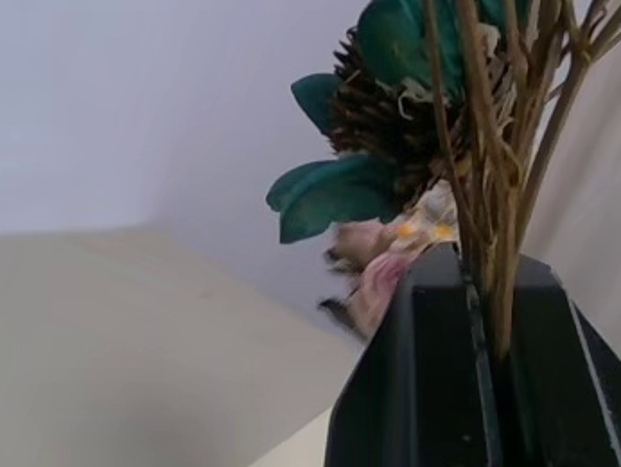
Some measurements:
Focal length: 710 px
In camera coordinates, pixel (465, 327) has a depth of 0.070 m.
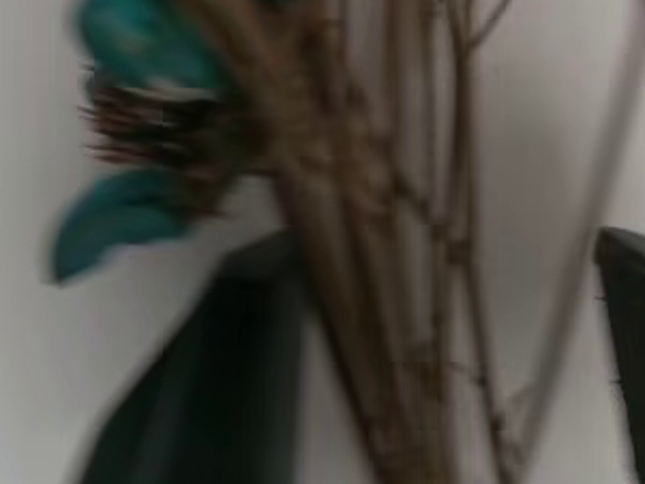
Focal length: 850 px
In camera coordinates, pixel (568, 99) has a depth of 0.119 m.
